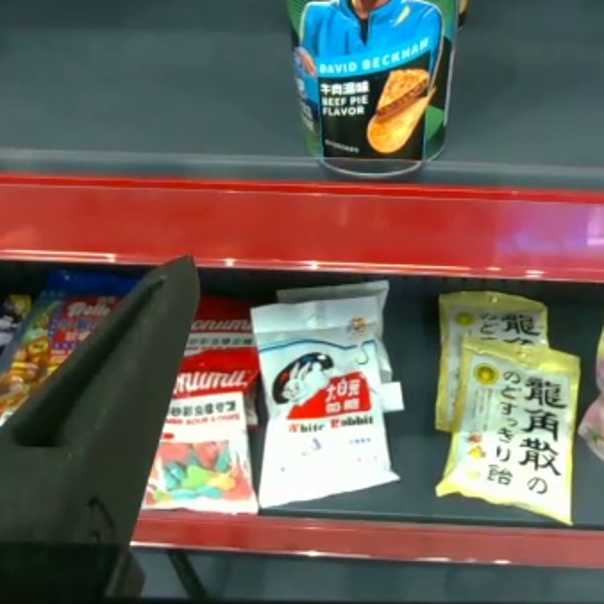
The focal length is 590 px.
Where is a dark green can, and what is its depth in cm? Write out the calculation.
Location: (369, 74)
Edges: (295, 76), (451, 76)
Size in pixels = 451 - 295 = 156 px
Physical size ≈ 6.2 cm
Distance = focal length · physical size / size in pixels = 590 · 6.2 / 156 = 23.4 cm
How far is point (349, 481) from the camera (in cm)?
58.8
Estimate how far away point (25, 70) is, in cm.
33.1
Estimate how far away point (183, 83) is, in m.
0.315
